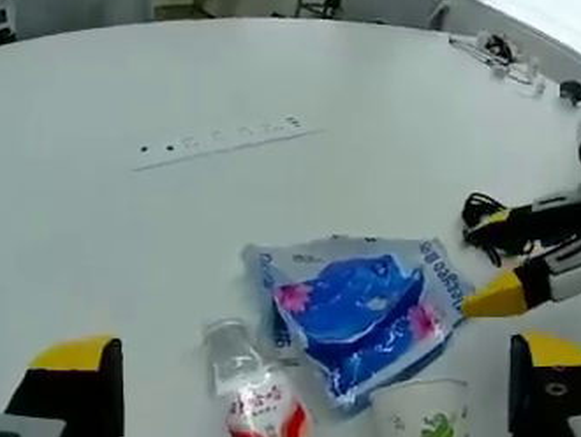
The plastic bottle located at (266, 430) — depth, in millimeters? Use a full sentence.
The range from the camera to the plastic bottle located at (266, 430) is 189 mm.
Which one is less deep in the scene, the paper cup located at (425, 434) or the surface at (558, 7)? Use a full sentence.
Of the two, the paper cup located at (425, 434) and the surface at (558, 7), the one nearest the camera is the paper cup located at (425, 434).
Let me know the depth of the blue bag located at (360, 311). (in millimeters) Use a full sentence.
The camera is separated from the blue bag located at (360, 311) by 295 mm.
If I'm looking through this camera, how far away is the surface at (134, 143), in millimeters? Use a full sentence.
The estimated depth of the surface at (134, 143) from the camera is 447 mm.
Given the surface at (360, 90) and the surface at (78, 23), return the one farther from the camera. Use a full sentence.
When the surface at (360, 90) and the surface at (78, 23) are compared by camera distance, the farther is the surface at (78, 23).
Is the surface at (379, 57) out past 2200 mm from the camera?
No.
